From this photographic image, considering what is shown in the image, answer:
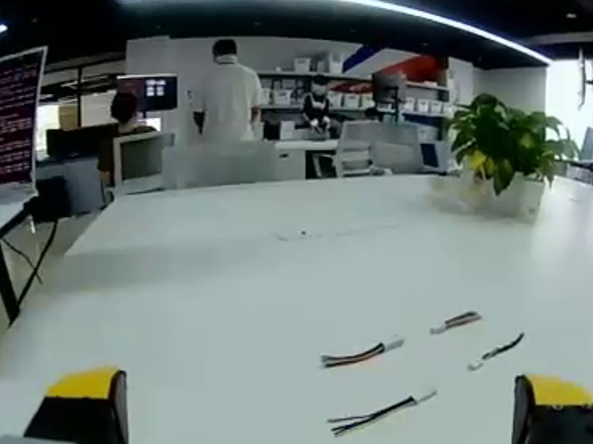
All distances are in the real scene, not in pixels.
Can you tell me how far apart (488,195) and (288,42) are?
5.63 metres

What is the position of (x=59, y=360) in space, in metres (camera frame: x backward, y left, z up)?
(-0.287, 0.270, -0.153)

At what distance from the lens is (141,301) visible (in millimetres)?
427

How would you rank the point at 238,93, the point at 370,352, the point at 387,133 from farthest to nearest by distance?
1. the point at 387,133
2. the point at 238,93
3. the point at 370,352

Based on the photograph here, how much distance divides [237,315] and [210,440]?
191 mm

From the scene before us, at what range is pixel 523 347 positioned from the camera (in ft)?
0.96

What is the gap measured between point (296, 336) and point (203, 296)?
0.16 meters

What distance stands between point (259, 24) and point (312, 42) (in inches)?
41.43

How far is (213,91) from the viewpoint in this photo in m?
2.44

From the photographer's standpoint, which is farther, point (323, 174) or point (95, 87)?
point (95, 87)

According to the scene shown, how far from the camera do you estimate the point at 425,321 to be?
14.48 inches

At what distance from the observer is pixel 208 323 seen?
382 millimetres

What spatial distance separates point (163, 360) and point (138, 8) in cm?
535.7

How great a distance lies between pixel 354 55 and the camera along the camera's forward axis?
5.79 meters

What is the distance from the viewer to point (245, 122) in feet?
8.43

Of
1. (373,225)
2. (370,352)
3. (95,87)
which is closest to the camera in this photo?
(370,352)

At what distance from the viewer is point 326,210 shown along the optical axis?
0.88 meters

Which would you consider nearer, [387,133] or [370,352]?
[370,352]

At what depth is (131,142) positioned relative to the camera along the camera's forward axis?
1.84 meters

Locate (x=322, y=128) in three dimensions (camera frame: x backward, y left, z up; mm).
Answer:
(-4466, -335, 1271)

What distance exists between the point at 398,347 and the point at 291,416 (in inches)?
5.57

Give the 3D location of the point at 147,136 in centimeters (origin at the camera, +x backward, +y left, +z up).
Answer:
(-188.9, 92.1, 51.9)
